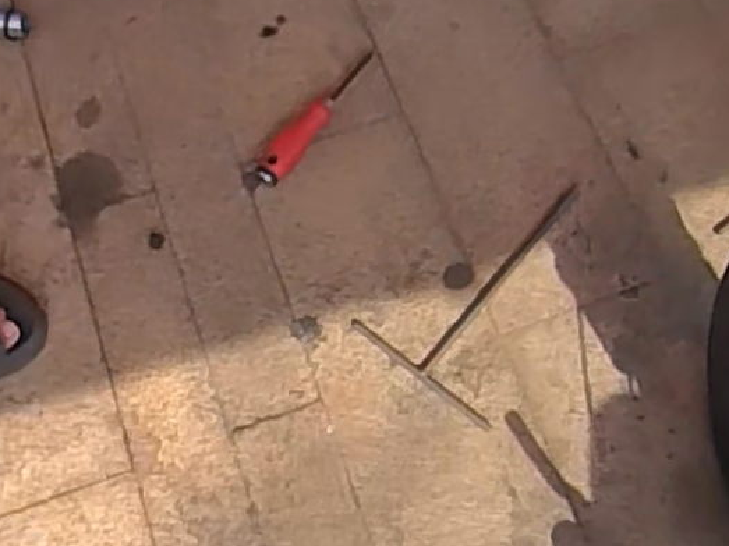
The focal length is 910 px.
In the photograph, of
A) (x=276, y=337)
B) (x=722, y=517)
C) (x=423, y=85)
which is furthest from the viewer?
(x=423, y=85)

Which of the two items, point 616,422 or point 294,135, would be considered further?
point 294,135

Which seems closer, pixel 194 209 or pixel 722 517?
pixel 722 517

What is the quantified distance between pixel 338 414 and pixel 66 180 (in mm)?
409

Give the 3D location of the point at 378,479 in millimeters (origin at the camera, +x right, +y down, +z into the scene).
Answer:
(14, 207, 905)

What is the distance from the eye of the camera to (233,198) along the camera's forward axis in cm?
103.5

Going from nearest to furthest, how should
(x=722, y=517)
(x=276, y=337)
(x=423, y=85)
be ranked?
(x=722, y=517) < (x=276, y=337) < (x=423, y=85)

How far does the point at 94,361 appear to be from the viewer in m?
0.97

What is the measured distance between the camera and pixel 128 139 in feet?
3.46

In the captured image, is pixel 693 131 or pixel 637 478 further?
pixel 693 131

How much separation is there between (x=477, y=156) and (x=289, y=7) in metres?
0.31

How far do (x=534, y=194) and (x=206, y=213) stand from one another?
367 mm

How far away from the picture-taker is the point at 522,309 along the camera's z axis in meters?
0.97

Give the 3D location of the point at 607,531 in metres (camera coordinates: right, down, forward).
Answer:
(0.237, 0.253, 0.868)

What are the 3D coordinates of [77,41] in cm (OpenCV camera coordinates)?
(-33.7, -27.3, 110.7)

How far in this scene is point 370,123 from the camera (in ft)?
3.50

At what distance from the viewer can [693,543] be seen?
2.814 ft

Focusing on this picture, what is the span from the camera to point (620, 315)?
96.4 cm

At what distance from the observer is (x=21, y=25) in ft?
3.63

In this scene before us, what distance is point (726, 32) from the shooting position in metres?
1.10

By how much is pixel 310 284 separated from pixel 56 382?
0.28 meters

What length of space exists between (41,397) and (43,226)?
0.632ft

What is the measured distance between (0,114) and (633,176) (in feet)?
2.40
